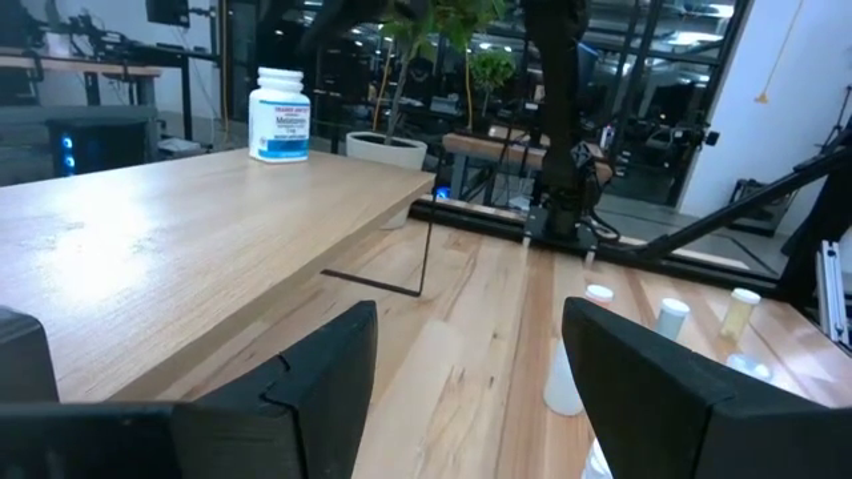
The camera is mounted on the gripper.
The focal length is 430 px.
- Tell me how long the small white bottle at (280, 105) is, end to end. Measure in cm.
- I'd say 8.2 cm.
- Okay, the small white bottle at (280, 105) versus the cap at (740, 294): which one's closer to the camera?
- It's the small white bottle.
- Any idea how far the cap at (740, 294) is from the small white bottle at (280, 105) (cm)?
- It's about 56.4 cm.
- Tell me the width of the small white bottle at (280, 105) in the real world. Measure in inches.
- Just about 2.1 in.
